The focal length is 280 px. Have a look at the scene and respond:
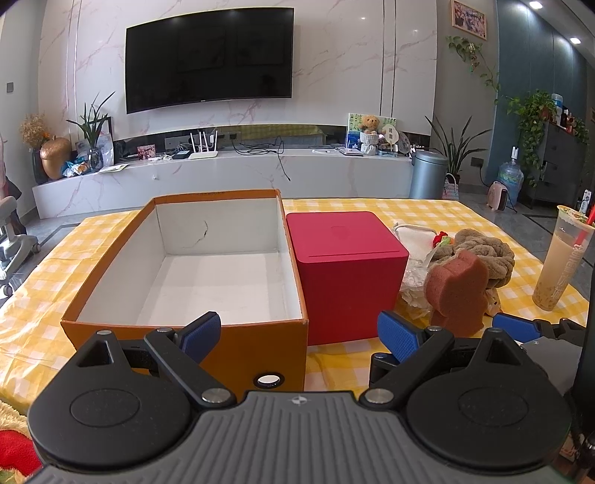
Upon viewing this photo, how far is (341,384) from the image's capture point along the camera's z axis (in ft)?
0.93

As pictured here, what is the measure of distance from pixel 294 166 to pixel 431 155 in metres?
0.94

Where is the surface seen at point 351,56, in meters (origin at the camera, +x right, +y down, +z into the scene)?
(0.384, -1.369, 1.614)

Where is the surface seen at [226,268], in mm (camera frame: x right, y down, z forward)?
(-113, 32, 429)

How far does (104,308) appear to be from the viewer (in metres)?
0.24

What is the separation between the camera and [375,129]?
6.045ft

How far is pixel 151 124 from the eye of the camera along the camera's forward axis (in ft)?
5.47

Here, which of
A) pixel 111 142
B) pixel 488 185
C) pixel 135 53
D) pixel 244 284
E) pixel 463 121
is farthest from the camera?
pixel 488 185

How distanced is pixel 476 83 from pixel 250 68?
1.92 metres

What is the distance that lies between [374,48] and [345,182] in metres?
1.07

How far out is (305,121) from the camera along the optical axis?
1.84 m

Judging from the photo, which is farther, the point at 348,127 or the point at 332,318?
the point at 348,127

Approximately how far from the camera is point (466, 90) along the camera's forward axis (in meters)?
1.79

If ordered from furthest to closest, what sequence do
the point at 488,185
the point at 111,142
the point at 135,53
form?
1. the point at 488,185
2. the point at 111,142
3. the point at 135,53

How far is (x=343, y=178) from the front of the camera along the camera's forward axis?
1.82 m

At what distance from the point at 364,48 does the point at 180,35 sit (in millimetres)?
1284

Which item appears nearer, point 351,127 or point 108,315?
point 108,315

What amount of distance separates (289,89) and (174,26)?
3.091 ft

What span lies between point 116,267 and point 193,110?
1.79 metres

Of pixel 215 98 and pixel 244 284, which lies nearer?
pixel 244 284

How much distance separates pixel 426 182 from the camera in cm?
172.1

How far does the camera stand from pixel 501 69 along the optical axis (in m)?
1.64

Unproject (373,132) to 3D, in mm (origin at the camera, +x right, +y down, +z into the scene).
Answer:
(533, -818, 1799)
